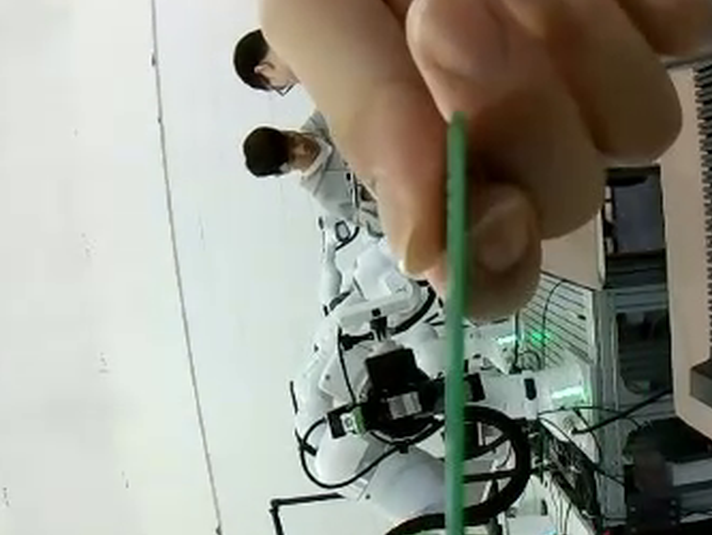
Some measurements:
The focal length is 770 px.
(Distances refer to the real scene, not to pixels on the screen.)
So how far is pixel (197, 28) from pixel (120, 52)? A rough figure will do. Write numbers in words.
Fifty-three centimetres
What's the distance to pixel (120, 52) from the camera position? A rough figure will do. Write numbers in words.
Four hundred eighty-nine centimetres
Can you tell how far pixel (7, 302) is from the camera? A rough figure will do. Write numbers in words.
Five hundred centimetres
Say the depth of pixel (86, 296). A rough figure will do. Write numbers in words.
Five hundred four centimetres
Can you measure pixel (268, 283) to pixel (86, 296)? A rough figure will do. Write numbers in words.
One hundred twenty-five centimetres
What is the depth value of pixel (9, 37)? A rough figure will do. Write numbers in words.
Four hundred eighty-three centimetres
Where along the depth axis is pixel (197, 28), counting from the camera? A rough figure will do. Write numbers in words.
Four hundred ninety-one centimetres
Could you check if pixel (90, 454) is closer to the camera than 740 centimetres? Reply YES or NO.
YES
